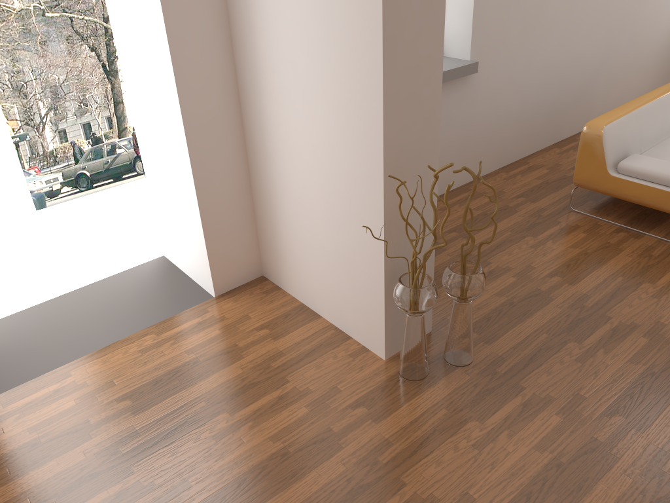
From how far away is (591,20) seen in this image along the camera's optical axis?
16.8 ft

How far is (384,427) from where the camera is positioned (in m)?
2.58

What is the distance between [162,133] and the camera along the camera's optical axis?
325 cm

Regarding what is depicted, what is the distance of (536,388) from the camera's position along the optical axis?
274 cm

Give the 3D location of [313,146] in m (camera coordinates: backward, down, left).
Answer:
(-2.77, -0.50, 0.10)

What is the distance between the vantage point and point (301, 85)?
267cm

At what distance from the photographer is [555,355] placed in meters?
2.93

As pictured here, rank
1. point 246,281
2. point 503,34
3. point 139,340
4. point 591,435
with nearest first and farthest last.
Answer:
point 591,435 → point 139,340 → point 246,281 → point 503,34

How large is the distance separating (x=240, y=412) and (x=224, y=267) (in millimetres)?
1060

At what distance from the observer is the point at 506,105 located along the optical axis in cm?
477

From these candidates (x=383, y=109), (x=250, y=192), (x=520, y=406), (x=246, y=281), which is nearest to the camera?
(x=383, y=109)

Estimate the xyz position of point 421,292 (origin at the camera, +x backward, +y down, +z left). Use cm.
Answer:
(-254, 18, -38)

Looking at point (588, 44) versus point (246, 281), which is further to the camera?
point (588, 44)

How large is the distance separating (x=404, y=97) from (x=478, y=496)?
1.60 metres

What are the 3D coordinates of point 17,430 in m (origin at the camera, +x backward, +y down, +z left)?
(-2.67, 0.82, 1.46)

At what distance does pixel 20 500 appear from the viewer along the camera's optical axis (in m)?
2.34

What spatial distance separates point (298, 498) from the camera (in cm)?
228

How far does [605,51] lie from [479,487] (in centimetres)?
470

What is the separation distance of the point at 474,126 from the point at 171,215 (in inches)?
96.8

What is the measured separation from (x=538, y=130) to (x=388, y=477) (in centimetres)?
385

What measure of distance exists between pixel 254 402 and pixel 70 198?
3.05 m

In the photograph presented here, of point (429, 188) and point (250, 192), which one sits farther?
point (250, 192)

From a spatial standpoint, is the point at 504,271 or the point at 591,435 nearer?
the point at 591,435
